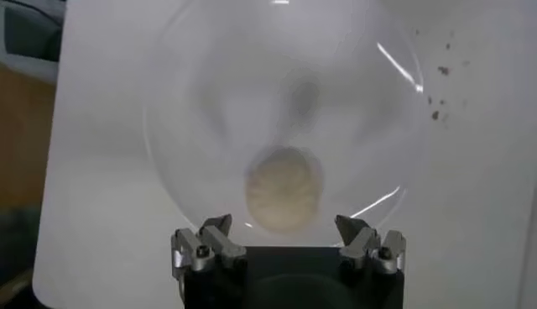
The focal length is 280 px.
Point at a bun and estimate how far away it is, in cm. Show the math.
Position in the image: (284, 189)
Edges: (251, 216), (312, 171)
Size in the image = √((312 - 251)² + (216 - 171)²) = 76 px
Physical size ≈ 8.6 cm
Distance = focal length · physical size / size in the image = 280 · 8.6 / 76 = 31.7 cm
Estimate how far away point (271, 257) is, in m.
0.155
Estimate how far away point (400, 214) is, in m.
0.333
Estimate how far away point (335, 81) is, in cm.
31.6
